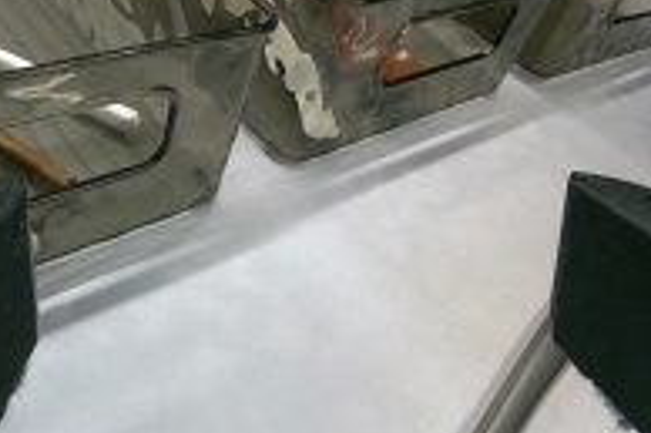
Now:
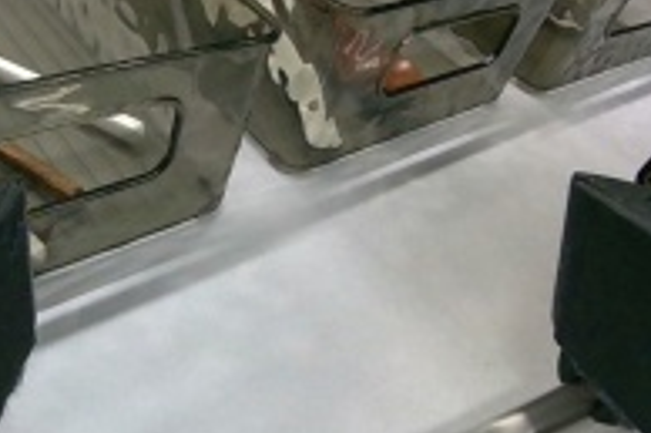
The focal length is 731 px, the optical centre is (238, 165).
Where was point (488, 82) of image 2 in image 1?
[487, 72]
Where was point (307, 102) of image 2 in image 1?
[304, 92]
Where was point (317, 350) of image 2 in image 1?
[313, 343]
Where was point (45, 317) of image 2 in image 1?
[42, 310]
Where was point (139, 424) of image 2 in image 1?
[133, 417]
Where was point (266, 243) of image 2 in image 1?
[263, 234]
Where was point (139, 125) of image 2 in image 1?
[134, 115]
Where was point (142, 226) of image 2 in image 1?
[137, 217]
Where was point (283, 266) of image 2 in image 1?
[279, 258]
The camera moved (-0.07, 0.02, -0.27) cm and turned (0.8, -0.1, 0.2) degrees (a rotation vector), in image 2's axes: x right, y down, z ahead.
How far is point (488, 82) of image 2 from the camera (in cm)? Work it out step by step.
Same point in image 1: (487, 72)
Lens distortion: small
Corrected for the turn = (487, 72) rotated by (-0.8, 0.1, -0.2) degrees = (488, 81)
Disparity in y = 81 - 82 = -1 px, too small to triangulate
Estimated depth: about 34.4 cm
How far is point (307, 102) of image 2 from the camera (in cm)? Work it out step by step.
Same point in image 1: (304, 92)
Lens distortion: small
Corrected for the turn = (304, 92) rotated by (-0.8, 0.1, -0.2) degrees = (305, 102)
Disparity in x = 305 - 307 = -2 px, too small to triangulate
Estimated depth: about 27.1 cm
